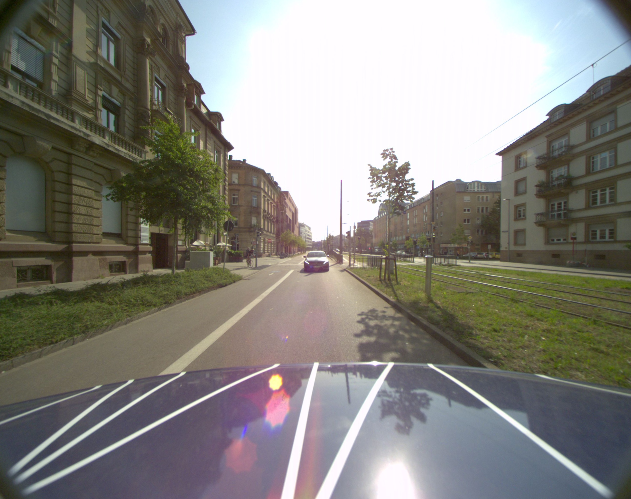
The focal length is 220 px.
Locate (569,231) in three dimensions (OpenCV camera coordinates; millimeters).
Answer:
(25359, -2020, 22249)

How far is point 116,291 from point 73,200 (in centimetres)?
688

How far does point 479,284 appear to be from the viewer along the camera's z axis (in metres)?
10.8

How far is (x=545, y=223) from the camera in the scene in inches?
940

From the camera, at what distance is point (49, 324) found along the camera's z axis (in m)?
4.19

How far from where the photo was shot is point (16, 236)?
318 inches

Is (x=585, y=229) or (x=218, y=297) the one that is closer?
(x=218, y=297)

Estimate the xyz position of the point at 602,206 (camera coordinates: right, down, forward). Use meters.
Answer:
(25.48, -4.08, 19.76)

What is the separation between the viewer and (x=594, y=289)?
350 inches

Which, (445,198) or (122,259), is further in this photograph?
(445,198)

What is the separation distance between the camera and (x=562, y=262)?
22811 mm

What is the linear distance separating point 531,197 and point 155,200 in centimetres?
3667

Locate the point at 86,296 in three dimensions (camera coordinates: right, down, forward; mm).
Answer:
(-6618, 1272, 6362)

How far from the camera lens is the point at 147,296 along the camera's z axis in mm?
6532

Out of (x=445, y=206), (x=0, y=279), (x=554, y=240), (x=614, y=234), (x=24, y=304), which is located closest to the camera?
(x=24, y=304)

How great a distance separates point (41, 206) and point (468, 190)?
220 ft

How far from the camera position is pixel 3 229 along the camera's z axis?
299 inches

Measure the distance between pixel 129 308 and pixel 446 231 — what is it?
65.8 metres

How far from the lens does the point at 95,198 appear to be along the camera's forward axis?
1061 cm

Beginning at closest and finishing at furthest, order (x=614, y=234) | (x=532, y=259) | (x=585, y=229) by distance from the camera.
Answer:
(x=614, y=234), (x=585, y=229), (x=532, y=259)

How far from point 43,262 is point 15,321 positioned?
20.5ft

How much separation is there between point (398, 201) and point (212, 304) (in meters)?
8.10
